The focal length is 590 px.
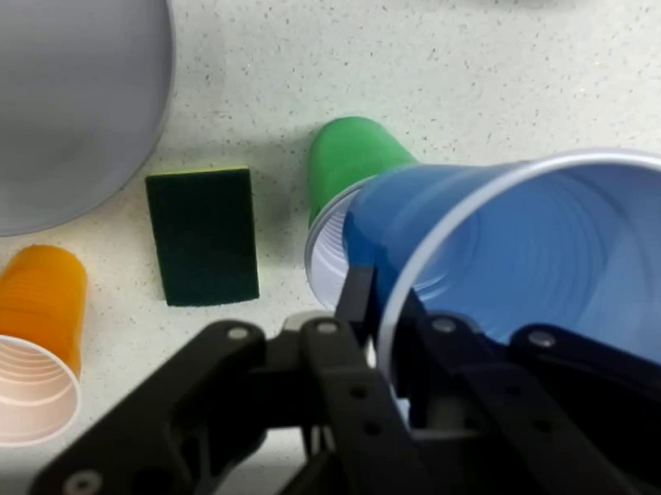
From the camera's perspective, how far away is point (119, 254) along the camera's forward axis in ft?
1.401

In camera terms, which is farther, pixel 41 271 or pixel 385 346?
pixel 41 271

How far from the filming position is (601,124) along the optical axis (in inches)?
16.90

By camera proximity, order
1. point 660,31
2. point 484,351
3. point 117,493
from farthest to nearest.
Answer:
point 660,31, point 484,351, point 117,493

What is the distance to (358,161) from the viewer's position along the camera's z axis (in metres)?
0.317

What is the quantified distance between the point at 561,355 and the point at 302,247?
1.094 ft

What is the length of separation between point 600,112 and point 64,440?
51.2 centimetres

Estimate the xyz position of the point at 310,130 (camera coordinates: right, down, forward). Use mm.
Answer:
(-14, -78, 399)

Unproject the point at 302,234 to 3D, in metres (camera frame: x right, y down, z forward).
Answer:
(-0.021, -0.010, 0.440)

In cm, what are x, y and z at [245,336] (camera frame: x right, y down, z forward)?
(-1.8, 1.9, 12.3)

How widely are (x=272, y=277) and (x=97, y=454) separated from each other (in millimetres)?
370

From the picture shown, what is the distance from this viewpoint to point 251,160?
40.3cm

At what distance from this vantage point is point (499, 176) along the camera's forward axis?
0.141m

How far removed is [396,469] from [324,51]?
328 millimetres

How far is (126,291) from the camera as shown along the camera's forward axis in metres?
0.446

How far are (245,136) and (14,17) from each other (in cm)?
15.4

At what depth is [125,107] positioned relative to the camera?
0.364 m

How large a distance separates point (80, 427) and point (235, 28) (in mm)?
378

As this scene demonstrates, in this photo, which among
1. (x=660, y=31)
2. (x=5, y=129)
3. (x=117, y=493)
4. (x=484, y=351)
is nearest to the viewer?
(x=117, y=493)

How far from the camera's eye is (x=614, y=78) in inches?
16.20

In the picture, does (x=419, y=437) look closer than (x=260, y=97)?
Yes

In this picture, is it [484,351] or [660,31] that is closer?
[484,351]

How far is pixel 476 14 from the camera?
375 mm
